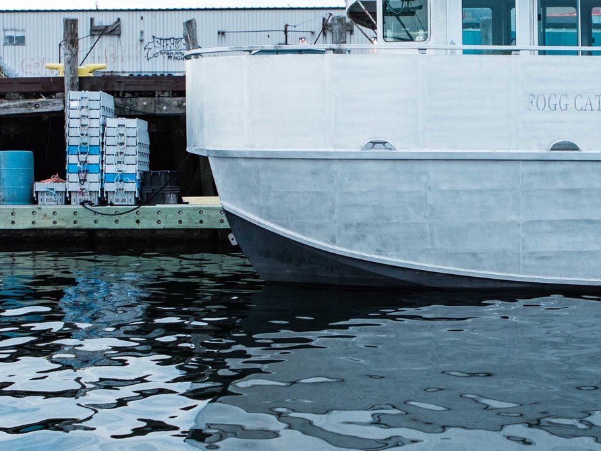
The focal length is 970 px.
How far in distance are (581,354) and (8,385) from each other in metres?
3.87

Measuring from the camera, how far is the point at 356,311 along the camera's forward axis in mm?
8725

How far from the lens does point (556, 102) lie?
8964 millimetres

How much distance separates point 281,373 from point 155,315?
2.85 meters

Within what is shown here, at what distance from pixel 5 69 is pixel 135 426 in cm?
3269

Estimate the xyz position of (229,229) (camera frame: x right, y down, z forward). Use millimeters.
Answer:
(-1000, 51, 14834)

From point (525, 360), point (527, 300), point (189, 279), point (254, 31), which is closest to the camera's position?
point (525, 360)

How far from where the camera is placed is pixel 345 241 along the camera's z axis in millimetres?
9393

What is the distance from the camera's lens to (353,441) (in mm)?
5179

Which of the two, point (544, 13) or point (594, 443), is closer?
point (594, 443)

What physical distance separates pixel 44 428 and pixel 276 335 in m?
2.55

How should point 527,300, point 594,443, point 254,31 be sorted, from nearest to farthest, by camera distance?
point 594,443 → point 527,300 → point 254,31

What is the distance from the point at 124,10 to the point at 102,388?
29.7m

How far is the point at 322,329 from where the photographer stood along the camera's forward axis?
8.13 m

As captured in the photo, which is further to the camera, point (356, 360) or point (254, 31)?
point (254, 31)

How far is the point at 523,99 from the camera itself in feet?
29.6

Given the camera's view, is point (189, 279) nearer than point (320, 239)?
No

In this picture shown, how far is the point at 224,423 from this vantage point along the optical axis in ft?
18.6

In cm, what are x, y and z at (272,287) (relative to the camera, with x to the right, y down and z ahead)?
(-26, 64, 1049)

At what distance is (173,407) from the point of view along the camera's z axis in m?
6.10

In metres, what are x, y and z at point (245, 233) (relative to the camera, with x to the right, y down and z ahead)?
(-0.52, 0.07, 10.06)

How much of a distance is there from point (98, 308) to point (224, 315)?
1446mm

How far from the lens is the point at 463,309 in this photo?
8509mm
